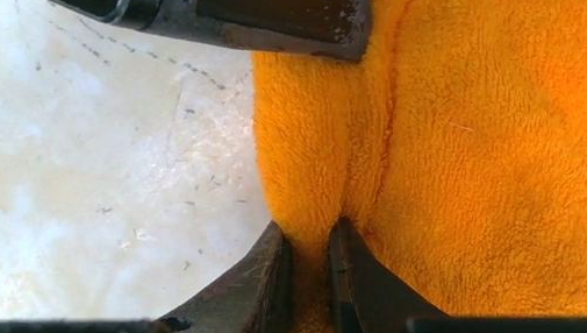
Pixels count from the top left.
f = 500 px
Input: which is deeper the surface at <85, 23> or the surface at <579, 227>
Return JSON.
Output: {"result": "surface at <85, 23>"}
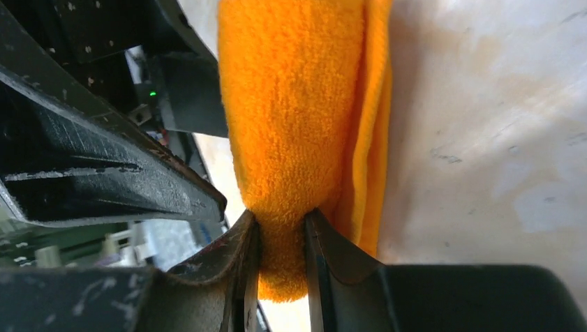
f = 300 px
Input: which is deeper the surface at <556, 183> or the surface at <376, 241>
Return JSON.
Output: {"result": "surface at <376, 241>"}
